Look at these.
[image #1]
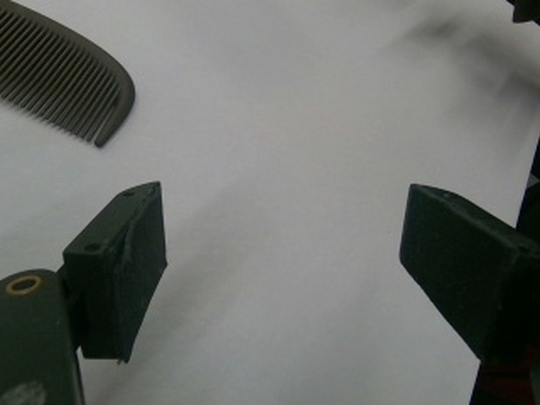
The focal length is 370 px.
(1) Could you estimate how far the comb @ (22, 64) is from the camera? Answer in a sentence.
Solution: The camera sees the comb @ (22, 64) at a depth of 15.4 cm.
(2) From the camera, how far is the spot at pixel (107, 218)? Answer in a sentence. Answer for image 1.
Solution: From the look of it, the spot at pixel (107, 218) is 7.8 cm from the camera.
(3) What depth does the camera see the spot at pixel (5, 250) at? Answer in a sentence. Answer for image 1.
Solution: The scene depth at the spot at pixel (5, 250) is 12.0 cm.
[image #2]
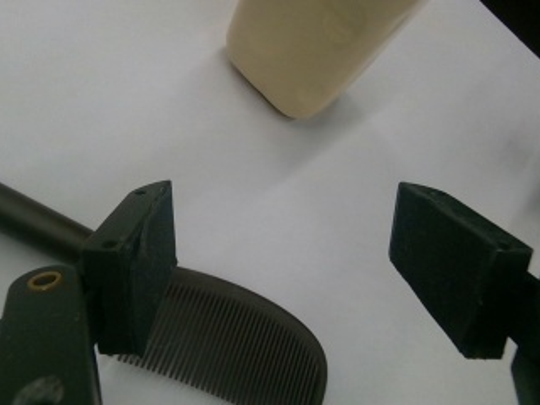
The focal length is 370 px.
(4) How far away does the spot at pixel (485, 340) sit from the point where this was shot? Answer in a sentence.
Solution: From where the picture was taken, the spot at pixel (485, 340) is about 7.8 cm away.
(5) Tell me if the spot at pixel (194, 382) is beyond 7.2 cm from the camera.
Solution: yes
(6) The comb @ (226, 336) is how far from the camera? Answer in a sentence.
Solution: The distance between the lens and the comb @ (226, 336) is 17.6 cm.
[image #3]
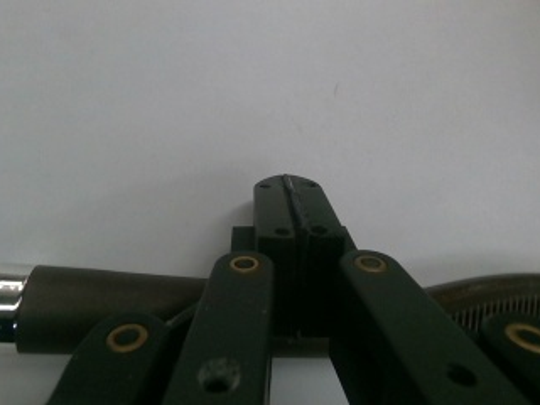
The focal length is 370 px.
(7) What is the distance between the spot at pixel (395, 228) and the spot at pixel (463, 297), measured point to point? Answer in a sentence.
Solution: The 3D distance between the spot at pixel (395, 228) and the spot at pixel (463, 297) comes to 3.0 cm.
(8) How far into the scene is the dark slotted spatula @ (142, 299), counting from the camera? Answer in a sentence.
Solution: The camera sees the dark slotted spatula @ (142, 299) at a depth of 7.8 cm.
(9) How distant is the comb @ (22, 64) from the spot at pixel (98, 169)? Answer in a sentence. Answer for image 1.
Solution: A string stretched from the spot at pixel (98, 169) to the comb @ (22, 64) would measure 6.0 cm.
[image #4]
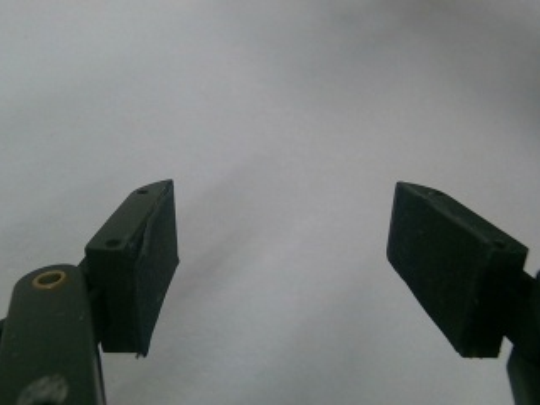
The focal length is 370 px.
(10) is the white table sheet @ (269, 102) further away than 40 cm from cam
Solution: no
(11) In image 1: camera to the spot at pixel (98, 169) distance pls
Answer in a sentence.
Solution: The photo places the spot at pixel (98, 169) at a depth of 14.8 cm.
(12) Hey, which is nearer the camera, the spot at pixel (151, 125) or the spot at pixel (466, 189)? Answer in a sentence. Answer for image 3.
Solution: Between the spot at pixel (151, 125) and the spot at pixel (466, 189), the one more in the foreground is the spot at pixel (151, 125).
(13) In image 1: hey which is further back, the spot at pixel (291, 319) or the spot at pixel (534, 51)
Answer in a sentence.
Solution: Checking the spot at pixel (291, 319) against the spot at pixel (534, 51), the farther from the camera turns out to be the spot at pixel (534, 51).
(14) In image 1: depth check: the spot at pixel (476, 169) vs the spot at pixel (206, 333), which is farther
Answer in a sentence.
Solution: Comparing the spot at pixel (206, 333) and the spot at pixel (476, 169), the more distant object is the spot at pixel (476, 169).
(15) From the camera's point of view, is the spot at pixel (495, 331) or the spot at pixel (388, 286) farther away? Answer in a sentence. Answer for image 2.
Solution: Seen from the camera, of the spot at pixel (388, 286) and the spot at pixel (495, 331) the further one is the spot at pixel (388, 286).
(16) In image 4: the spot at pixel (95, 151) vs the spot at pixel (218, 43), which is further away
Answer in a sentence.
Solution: Between the spot at pixel (95, 151) and the spot at pixel (218, 43), the one lying at greater depth is the spot at pixel (218, 43).
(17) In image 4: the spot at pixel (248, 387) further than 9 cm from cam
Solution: yes
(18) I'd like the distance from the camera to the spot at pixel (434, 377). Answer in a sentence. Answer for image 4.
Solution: The spot at pixel (434, 377) appears at a camera distance of 16.5 cm.
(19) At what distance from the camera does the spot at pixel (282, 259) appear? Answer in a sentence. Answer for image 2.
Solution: The photo places the spot at pixel (282, 259) at a depth of 21.2 cm.
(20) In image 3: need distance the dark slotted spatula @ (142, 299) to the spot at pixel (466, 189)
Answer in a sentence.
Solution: Going straight from the dark slotted spatula @ (142, 299) to the spot at pixel (466, 189) covers 12.4 cm.
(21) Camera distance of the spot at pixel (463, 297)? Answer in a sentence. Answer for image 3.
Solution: The spot at pixel (463, 297) lies at roughly 10.8 cm from the camera.
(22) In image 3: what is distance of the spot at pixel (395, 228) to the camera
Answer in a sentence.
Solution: The camera sees the spot at pixel (395, 228) at a depth of 12.8 cm.
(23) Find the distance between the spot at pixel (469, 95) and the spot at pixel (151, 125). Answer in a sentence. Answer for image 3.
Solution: The straight-line distance between the spot at pixel (469, 95) and the spot at pixel (151, 125) is 12.9 cm.
